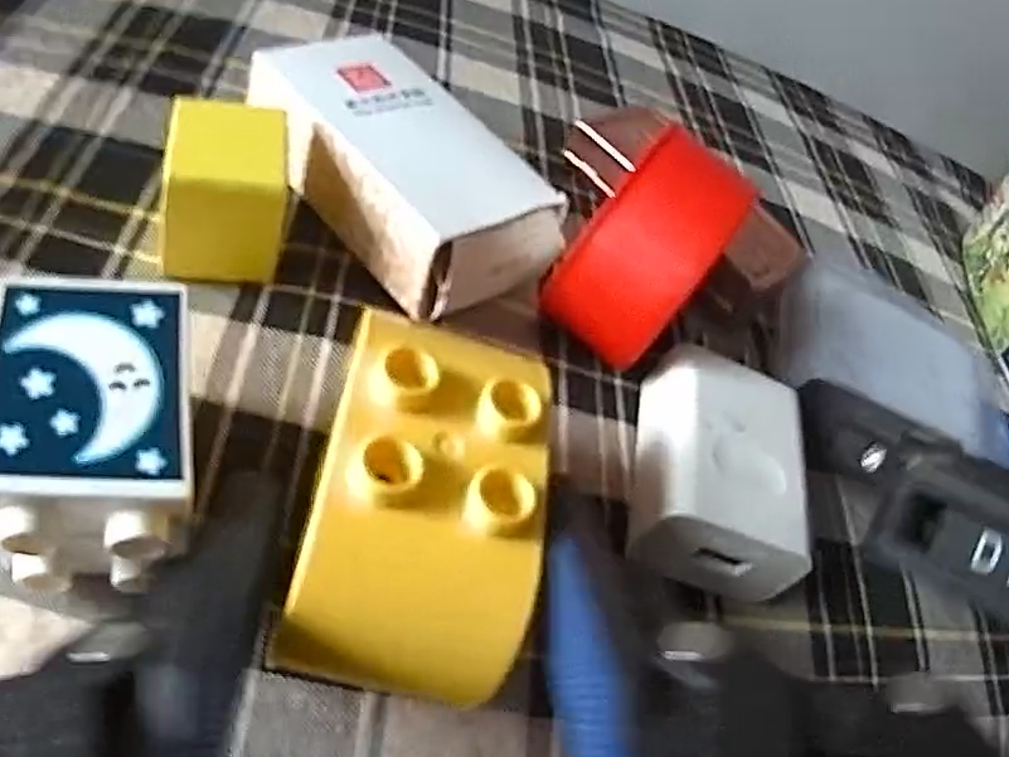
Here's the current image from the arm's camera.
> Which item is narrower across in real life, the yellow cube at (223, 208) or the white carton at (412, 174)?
the yellow cube
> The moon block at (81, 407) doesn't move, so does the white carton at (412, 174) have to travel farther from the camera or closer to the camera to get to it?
closer
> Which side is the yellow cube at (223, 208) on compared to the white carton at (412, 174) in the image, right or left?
left
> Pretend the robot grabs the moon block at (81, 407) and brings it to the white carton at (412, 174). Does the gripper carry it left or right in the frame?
right
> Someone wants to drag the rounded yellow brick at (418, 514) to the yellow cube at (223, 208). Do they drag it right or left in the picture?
left
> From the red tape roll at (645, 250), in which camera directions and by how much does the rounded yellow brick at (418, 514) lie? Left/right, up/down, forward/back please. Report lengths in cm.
left by 4.6 cm, down by 3.8 cm, back by 4.9 cm
